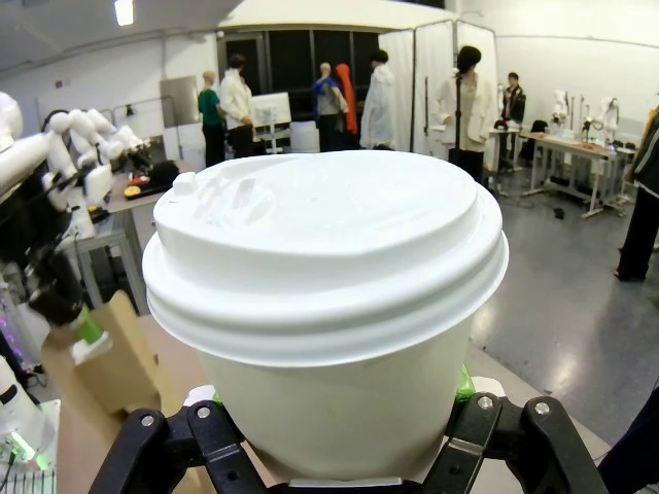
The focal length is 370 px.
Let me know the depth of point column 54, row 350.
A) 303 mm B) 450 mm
A) 303 mm
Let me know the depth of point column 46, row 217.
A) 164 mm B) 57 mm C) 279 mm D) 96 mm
C) 279 mm
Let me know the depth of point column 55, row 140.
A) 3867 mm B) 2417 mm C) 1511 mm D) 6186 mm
C) 1511 mm
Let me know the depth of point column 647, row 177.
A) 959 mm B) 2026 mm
B) 2026 mm
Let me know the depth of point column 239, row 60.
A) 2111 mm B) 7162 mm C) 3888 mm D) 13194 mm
C) 3888 mm
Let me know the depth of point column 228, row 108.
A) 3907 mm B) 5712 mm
A) 3907 mm
